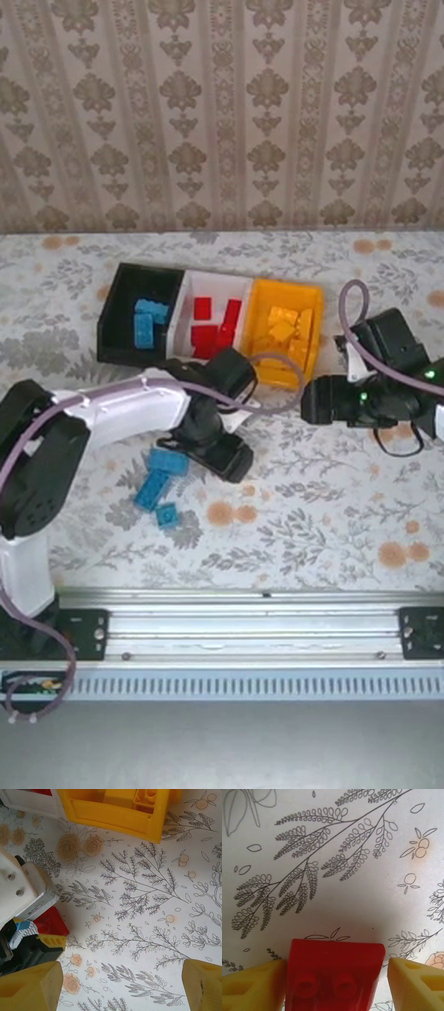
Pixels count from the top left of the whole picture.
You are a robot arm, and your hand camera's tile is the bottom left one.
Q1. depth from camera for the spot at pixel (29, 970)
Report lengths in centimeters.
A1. Around 8.1 centimeters.

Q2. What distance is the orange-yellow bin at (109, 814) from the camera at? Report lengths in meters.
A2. Around 0.189 meters.

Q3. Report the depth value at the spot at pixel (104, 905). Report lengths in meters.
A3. Around 0.241 meters.

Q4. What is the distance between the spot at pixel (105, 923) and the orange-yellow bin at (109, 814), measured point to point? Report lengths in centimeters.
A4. Around 13.2 centimeters.

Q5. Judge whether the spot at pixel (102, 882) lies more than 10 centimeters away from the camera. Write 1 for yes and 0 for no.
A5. 1

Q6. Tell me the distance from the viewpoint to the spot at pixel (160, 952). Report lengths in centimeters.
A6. Around 21.0 centimeters.

